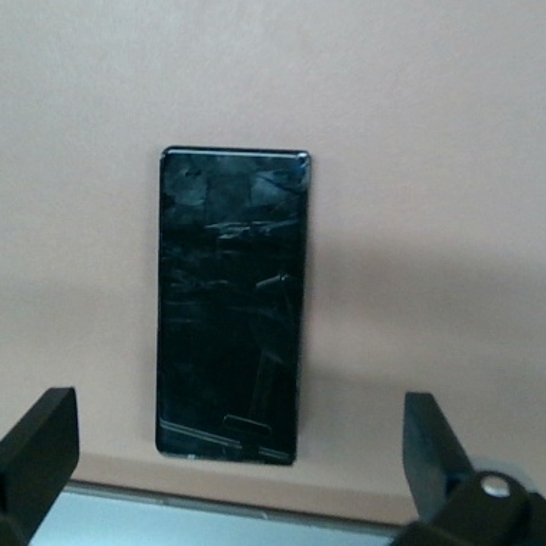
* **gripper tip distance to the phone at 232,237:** 11 centimeters.
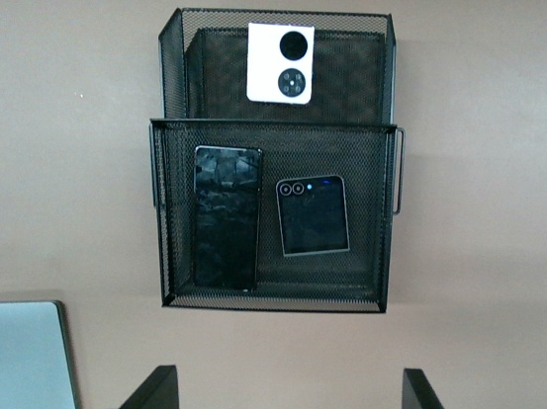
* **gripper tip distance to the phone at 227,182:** 28 centimeters.
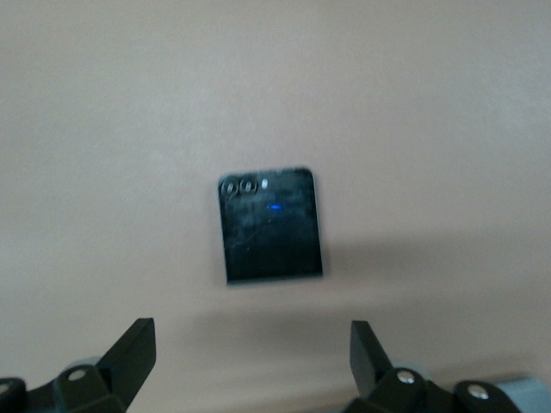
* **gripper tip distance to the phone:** 10 centimeters.
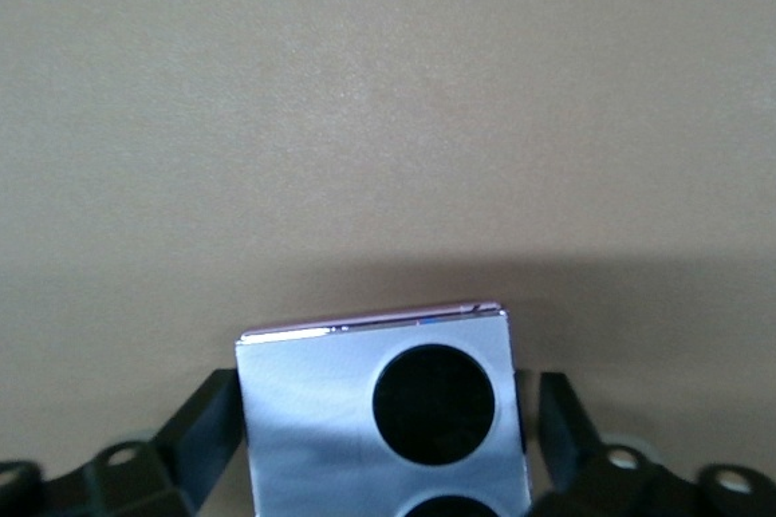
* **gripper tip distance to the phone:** 3 centimeters.
